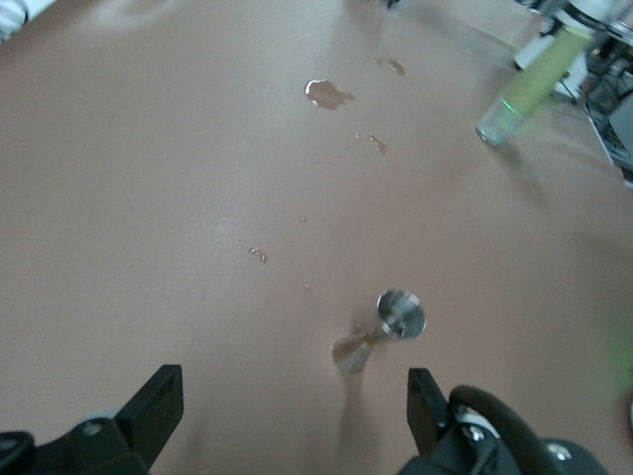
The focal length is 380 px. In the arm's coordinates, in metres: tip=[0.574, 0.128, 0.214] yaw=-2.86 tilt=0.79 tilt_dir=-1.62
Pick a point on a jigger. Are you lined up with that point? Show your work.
Jigger: pixel (401, 314)
Spot straight below the gripper: (231, 460)
Error right in the image ≈ 0.126 m
Error up in the image ≈ 0.108 m
Image right, in the arm's axes = (cos(yaw), sin(yaw)) = (cos(-2.86), sin(-2.86)) = (-0.961, -0.278)
Image up, in the arm's axes = (-sin(yaw), cos(yaw)) = (0.278, -0.961)
Move = error right * image right + error up * image up = 0.126 * (-0.961, -0.278) + 0.108 * (0.278, -0.961) = (-0.091, -0.139) m
New position = tip + move = (0.574, 0.128) + (-0.091, -0.139) = (0.483, -0.011) m
Length of the move = sqrt((-0.091)^2 + (-0.139)^2) = 0.166 m
Lined up (within 0.02 m)? 0.166 >= 0.02, so no
